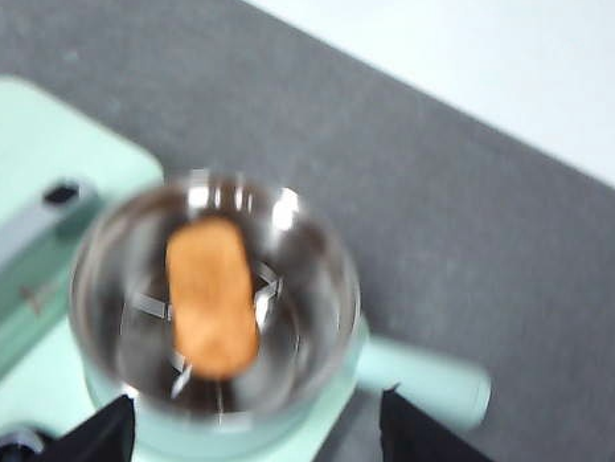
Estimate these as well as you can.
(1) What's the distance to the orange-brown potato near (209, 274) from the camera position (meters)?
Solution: 0.327 m
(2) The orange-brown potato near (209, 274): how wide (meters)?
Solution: 0.044 m
